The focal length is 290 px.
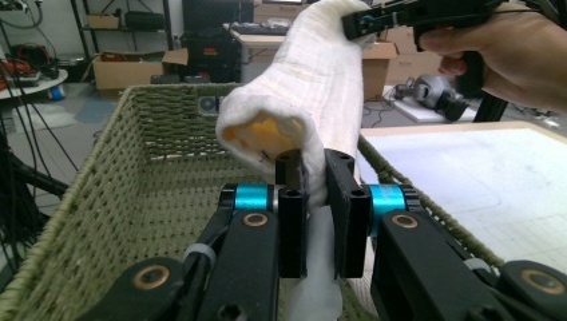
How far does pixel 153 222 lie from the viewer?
1.089 feet

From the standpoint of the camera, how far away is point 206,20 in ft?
8.85

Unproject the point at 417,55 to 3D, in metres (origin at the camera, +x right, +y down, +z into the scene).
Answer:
(1.341, -1.052, 2.887)

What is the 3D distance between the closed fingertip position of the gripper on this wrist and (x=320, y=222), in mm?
23

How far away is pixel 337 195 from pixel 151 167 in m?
0.39

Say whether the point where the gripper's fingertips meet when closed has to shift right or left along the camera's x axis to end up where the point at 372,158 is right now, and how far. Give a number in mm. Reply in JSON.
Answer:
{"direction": "right", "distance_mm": 76}

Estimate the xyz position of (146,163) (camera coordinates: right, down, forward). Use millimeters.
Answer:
(-201, 5, 424)

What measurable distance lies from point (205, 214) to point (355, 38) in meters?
0.26

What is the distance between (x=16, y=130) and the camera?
1813 mm

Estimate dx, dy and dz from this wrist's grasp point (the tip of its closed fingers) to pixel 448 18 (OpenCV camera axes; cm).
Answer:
(13.1, -12.9, 13.2)

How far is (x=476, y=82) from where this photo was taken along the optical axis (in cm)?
28.5

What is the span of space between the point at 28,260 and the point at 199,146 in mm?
311

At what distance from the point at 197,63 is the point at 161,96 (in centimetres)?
247.3

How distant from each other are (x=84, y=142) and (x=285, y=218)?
208.3 centimetres

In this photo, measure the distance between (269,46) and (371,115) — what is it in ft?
4.18

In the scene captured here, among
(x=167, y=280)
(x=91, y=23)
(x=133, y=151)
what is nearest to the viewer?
(x=167, y=280)

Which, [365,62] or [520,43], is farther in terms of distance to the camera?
[365,62]

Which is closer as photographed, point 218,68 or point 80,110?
point 80,110

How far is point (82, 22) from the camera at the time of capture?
8.334ft

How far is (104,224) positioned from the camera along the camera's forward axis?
0.25m

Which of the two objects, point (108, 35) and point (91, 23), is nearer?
point (91, 23)

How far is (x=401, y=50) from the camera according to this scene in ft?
9.19

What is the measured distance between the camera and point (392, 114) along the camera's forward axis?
2.51 m

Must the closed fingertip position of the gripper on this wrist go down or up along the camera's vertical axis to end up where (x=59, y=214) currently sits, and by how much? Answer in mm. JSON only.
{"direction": "down", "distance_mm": 27}

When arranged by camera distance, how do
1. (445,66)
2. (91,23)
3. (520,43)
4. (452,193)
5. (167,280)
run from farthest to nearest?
(91,23), (452,193), (445,66), (520,43), (167,280)

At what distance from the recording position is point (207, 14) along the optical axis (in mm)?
2674

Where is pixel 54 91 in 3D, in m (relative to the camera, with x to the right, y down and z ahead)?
(-1.791, -0.539, 2.245)
